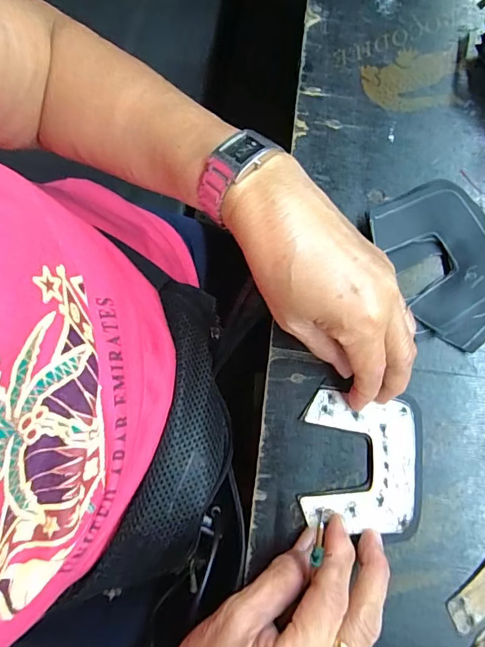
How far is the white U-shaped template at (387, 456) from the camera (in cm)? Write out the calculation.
Edge pixels: (343, 394), (343, 524)
Real size ≈ 8.4 cm
Apparent size = 524 - 394 = 130 px
Focal length ≈ 440 px
Depth = focal length × real size / apparent size = 440 × 8.4 / 130 = 28.4 cm
